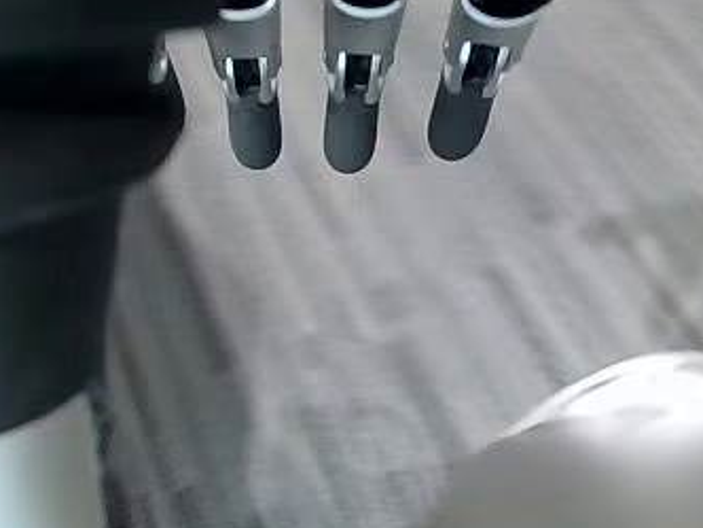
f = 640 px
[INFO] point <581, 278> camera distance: 56.6 cm
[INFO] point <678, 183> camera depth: 57.1 cm
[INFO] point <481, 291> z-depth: 58.5 cm
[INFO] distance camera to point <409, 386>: 57.5 cm
